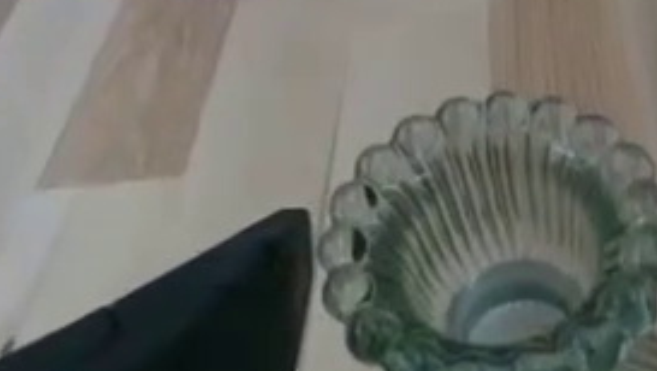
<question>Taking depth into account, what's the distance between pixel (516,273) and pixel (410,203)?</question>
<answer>16 mm</answer>
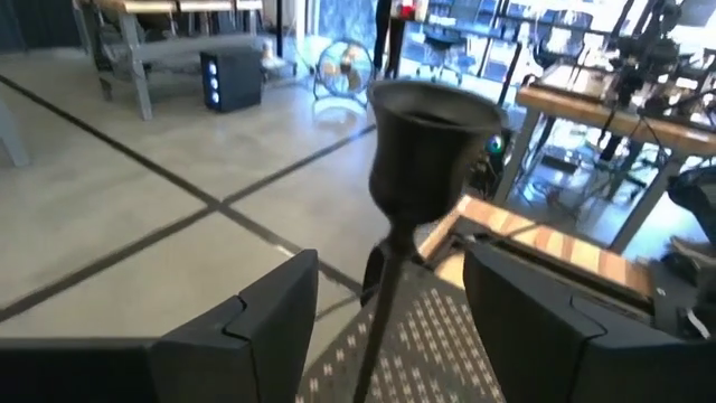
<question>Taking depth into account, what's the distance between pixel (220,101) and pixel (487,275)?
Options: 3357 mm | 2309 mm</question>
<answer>3357 mm</answer>
